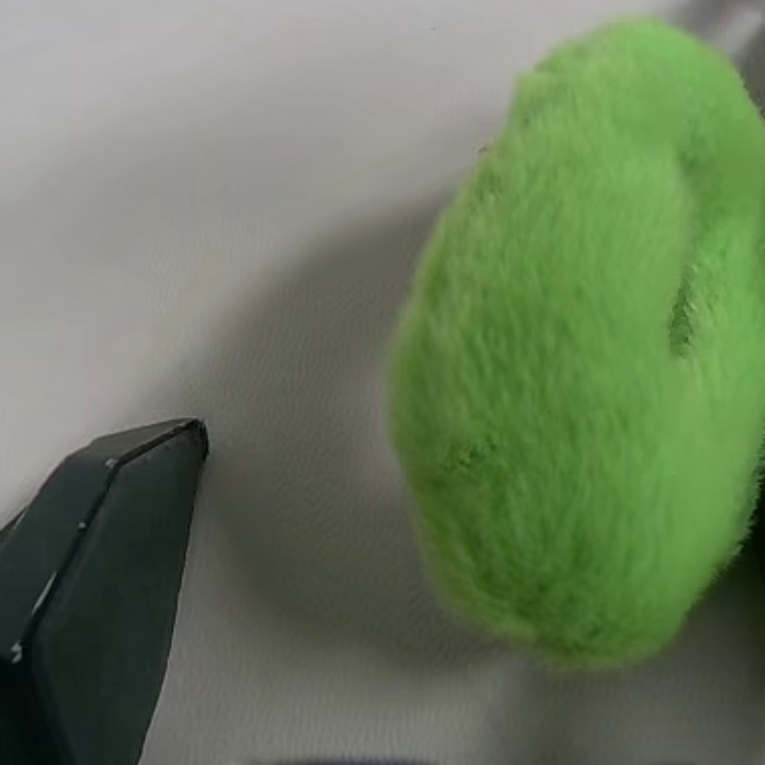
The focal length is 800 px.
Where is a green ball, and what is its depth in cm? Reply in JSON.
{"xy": [590, 338], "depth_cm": 6.7}
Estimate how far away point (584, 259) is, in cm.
6.9
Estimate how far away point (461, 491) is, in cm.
6.9
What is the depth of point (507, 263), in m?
0.067
